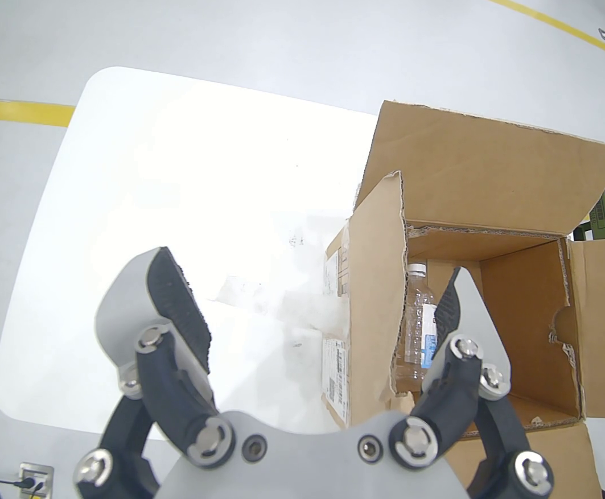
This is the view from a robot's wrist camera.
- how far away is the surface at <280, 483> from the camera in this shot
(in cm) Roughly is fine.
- I'd estimate 5 centimetres.
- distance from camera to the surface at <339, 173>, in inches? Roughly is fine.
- About 20 inches.
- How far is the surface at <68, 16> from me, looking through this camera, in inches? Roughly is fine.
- It's 46 inches away.
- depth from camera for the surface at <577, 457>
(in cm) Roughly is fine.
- It's roughly 26 centimetres from the lens.
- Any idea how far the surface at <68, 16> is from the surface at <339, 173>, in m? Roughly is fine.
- That's roughly 1.62 metres.
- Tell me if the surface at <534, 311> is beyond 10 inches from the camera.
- Yes
